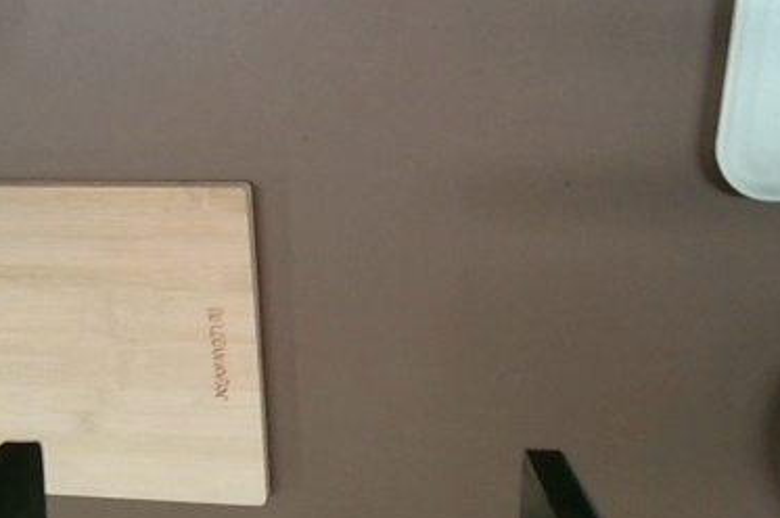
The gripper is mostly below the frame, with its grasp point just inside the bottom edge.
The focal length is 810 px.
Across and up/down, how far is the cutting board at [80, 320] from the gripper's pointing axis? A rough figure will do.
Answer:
left 17 centimeters / down 6 centimeters
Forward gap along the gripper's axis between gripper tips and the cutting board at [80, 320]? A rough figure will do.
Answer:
39 centimeters
